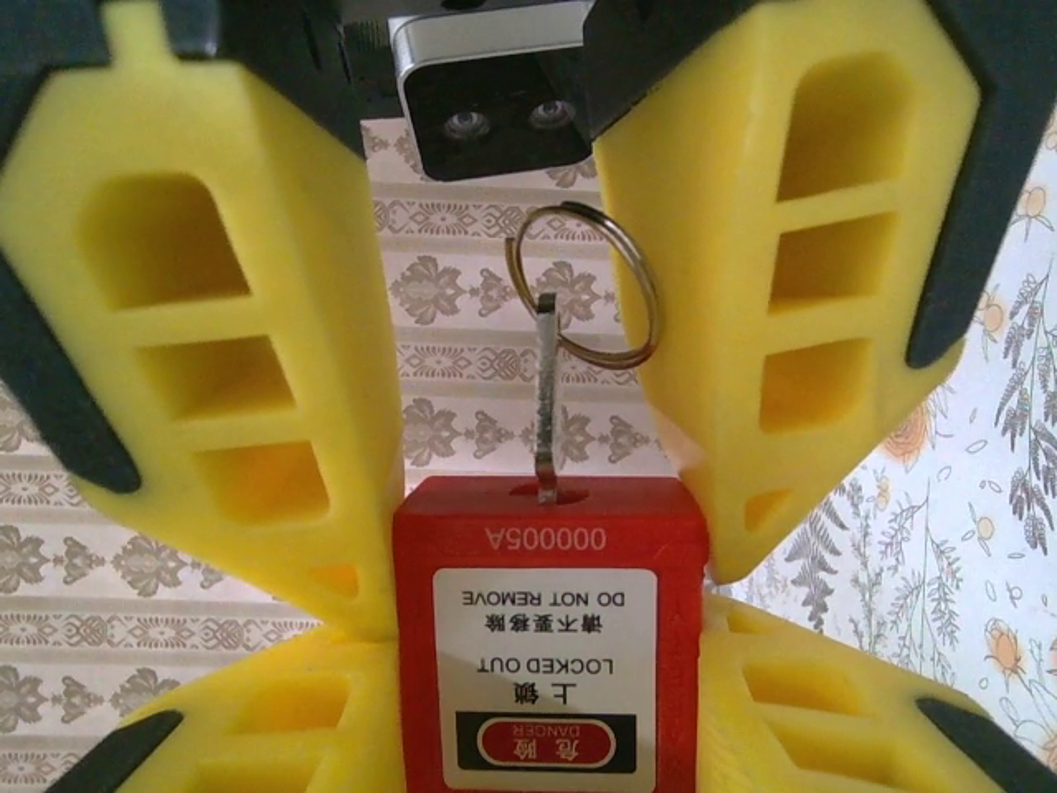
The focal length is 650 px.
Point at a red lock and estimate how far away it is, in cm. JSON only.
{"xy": [552, 618], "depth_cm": 7.6}
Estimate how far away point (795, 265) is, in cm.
5.8
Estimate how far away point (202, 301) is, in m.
0.047
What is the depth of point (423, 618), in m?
0.076
